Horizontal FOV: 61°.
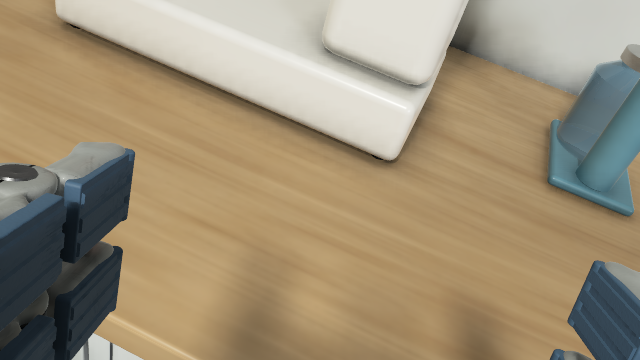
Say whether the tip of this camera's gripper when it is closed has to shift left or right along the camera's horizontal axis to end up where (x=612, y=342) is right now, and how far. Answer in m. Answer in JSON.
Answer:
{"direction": "right", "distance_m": 0.061}

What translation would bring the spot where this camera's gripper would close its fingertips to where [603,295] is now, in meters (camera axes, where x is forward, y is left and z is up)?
(-0.015, -0.062, 0.000)

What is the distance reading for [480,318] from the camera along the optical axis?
39.2cm

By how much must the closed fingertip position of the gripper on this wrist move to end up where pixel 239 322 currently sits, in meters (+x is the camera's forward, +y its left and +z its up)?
(0.194, 0.057, -0.062)

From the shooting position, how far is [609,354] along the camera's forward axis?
4.89 inches

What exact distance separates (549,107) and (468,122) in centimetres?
15.6

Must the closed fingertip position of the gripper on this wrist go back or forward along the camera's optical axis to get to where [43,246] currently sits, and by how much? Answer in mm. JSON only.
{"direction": "back", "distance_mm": 46}

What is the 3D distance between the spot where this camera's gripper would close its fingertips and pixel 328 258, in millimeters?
256

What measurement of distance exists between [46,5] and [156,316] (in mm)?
423

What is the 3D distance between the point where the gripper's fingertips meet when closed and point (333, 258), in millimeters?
258

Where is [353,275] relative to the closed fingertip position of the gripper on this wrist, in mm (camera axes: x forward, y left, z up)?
(248, -18, -42)

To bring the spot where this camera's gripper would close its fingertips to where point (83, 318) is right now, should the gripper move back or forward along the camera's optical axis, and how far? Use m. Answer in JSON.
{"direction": "back", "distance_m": 0.018}

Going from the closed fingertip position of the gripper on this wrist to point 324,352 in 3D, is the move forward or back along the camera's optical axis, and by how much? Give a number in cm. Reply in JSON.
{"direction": "forward", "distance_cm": 19.2}

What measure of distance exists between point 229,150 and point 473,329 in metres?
0.245

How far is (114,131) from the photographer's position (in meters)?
0.453

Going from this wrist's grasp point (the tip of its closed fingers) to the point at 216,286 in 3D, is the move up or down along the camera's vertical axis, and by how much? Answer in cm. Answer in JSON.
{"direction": "down", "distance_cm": 4.2}

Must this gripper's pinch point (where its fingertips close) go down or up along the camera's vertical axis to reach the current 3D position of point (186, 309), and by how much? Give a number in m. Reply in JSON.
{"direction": "down", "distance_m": 0.053}

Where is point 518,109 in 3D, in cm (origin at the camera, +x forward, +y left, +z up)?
(67.3, -24.7, 8.8)

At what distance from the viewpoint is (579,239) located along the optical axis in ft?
1.624

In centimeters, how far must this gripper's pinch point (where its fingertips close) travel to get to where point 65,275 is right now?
6.9
